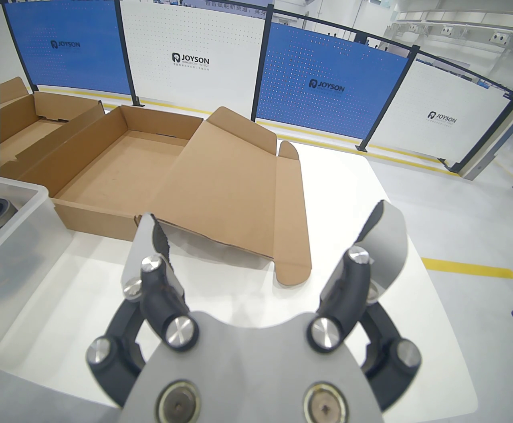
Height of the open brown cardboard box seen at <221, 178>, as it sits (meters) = 0.068
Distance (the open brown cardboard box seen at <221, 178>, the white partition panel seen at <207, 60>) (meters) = 2.236
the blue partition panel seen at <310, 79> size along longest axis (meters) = 1.376
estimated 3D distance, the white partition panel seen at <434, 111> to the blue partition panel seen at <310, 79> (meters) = 1.453
